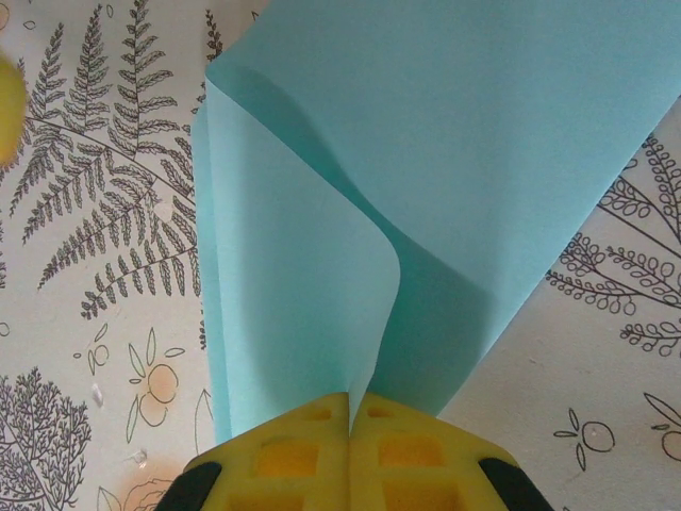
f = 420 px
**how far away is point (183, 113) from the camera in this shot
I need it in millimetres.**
122 millimetres

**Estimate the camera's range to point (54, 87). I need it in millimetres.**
142 millimetres

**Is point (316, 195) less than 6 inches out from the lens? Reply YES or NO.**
YES

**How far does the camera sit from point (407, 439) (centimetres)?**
7.1 centimetres

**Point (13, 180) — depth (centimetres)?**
14.5 centimetres

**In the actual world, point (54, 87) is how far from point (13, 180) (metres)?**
0.036 metres

